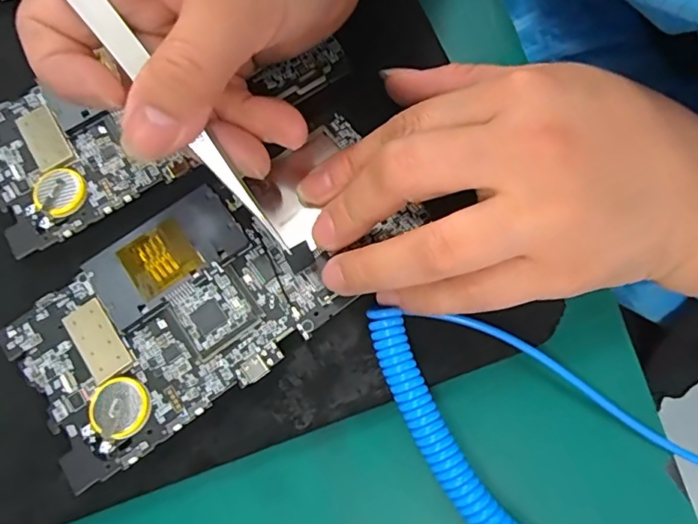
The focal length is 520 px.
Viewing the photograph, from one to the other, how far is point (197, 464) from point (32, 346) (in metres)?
0.076

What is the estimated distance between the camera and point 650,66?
270 mm

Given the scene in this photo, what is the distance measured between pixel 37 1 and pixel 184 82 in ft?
0.176

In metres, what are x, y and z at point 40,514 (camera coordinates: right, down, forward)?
(-0.109, 0.089, 0.184)

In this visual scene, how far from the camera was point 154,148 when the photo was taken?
0.535 ft

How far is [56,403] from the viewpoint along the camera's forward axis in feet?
0.608

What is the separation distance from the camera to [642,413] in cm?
18.3

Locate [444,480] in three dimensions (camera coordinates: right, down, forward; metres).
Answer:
(0.033, 0.075, 0.179)

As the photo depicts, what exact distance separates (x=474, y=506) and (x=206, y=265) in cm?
12.7

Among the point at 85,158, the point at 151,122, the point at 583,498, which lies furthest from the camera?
the point at 85,158

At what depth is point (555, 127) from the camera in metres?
0.157

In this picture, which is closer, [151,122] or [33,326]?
[151,122]

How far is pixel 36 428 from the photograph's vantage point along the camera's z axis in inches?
7.70

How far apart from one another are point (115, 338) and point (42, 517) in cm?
6.7

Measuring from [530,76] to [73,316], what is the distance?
0.179 m

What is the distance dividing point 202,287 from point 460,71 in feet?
0.422

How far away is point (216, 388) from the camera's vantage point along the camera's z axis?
0.603ft

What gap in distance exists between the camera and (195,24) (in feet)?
0.498

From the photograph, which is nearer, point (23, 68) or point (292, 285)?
point (292, 285)

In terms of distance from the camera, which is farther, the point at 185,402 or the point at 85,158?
the point at 85,158

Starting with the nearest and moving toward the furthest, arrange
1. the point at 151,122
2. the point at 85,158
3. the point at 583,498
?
the point at 151,122
the point at 583,498
the point at 85,158

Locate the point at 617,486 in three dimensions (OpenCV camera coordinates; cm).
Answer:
(9.3, 7.8, 18.1)

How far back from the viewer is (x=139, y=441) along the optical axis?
0.588 feet
